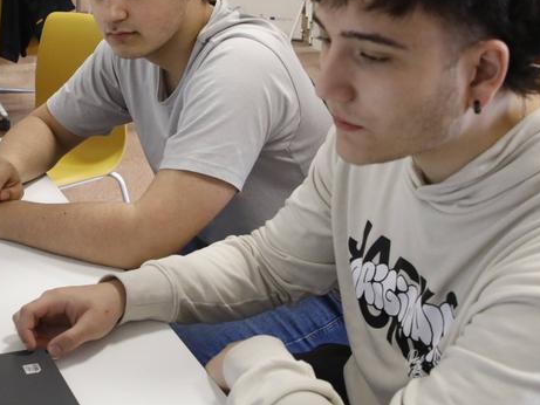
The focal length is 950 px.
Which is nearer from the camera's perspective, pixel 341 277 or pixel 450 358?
pixel 450 358

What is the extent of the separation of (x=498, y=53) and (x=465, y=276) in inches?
10.1

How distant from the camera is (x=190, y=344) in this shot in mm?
1555

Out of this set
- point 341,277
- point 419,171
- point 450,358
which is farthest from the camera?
point 341,277

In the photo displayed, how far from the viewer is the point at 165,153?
1.63m

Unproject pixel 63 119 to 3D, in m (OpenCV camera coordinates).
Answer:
(-0.44, -0.18, 2.01)

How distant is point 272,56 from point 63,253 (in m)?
0.52

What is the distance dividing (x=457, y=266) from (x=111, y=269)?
59 cm

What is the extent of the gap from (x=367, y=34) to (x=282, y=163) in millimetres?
840

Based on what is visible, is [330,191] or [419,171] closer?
[419,171]

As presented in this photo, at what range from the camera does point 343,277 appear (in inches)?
53.6

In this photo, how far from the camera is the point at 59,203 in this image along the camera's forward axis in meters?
1.63

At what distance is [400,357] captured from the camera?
1230 mm

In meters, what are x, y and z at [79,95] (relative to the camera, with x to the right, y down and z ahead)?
(-0.41, -0.23, 2.01)

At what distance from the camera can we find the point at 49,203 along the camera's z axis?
5.35ft

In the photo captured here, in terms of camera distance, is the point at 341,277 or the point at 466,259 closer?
the point at 466,259

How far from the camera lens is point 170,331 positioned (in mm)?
1321

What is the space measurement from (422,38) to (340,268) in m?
0.49

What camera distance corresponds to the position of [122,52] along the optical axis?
175 centimetres

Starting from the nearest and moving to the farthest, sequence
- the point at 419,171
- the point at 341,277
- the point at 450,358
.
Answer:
1. the point at 450,358
2. the point at 419,171
3. the point at 341,277

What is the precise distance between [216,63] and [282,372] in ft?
2.38

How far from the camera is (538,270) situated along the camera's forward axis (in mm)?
945

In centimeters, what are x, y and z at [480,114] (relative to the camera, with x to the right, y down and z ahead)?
(22, -9, 105)
